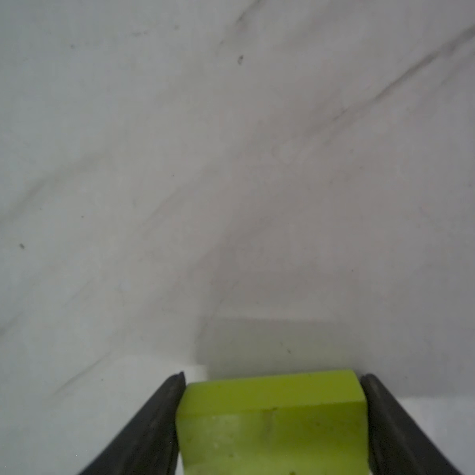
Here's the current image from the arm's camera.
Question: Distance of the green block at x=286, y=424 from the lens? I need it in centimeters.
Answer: 8.2 cm

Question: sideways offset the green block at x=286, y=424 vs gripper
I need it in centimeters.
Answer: 0.4 cm to the right

